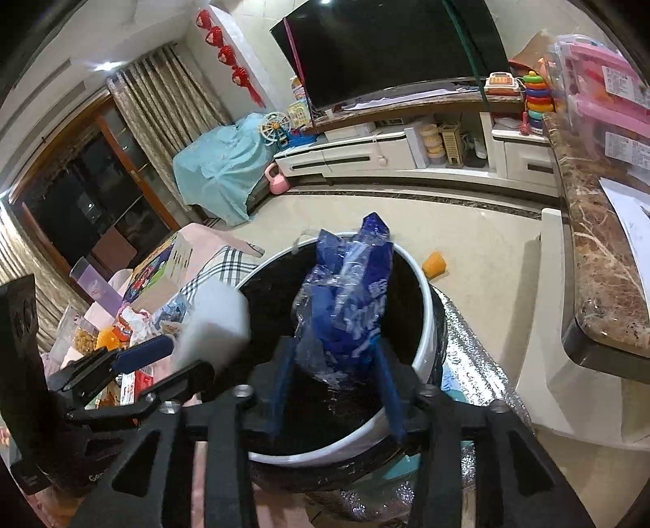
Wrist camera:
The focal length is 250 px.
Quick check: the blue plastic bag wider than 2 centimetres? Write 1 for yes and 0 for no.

1

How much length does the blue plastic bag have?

End to end, the blue plastic bag spans about 8 centimetres.

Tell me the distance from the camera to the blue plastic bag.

The blue plastic bag appears at a camera distance of 11 centimetres.

